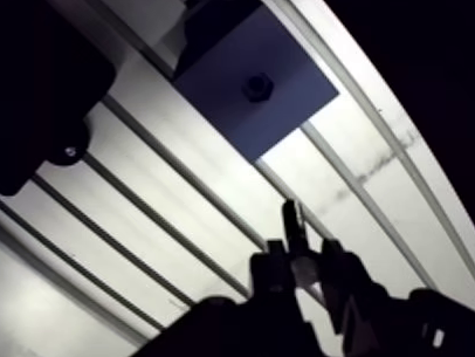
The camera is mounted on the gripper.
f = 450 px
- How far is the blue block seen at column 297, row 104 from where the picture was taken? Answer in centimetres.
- approx. 27.0 centimetres
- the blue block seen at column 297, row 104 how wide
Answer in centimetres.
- approx. 7.3 centimetres
